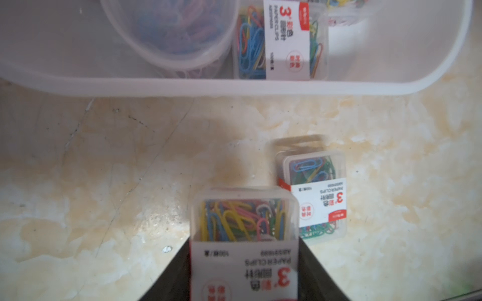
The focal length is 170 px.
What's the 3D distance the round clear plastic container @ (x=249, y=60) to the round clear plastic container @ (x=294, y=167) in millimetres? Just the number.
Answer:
80
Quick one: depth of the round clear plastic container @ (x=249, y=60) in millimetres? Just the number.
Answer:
112
